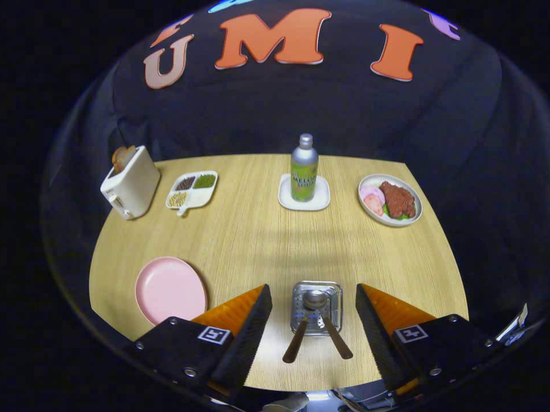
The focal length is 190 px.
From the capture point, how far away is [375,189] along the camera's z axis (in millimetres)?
464

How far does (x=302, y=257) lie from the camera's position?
373mm

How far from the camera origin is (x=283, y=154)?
0.662 m

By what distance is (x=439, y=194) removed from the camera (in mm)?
690

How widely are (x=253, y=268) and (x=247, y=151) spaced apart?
559 millimetres

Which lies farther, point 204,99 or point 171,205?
point 204,99

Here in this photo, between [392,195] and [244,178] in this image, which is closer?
[392,195]

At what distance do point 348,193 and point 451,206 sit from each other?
64.7 centimetres

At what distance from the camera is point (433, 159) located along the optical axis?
0.580m

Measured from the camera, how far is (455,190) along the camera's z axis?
589 millimetres

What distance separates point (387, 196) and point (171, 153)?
3.121ft

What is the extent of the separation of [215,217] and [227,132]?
422 mm

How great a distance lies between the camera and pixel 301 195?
458 millimetres

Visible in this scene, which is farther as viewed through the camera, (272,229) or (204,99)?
(204,99)

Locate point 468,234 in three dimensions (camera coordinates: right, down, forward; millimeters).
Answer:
(864, 144, 496)

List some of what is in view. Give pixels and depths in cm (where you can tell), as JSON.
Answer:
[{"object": "holder", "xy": [298, 311]}, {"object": "fork", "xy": [335, 337]}, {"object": "small square dish", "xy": [318, 201], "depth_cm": 47.3}, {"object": "table", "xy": [263, 240], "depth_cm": 41.3}, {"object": "bottle", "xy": [304, 169], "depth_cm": 38.4}, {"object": "toaster", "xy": [130, 182]}]

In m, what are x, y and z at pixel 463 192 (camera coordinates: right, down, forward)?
(0.817, -0.085, 0.515)

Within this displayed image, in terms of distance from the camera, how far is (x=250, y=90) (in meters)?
0.525
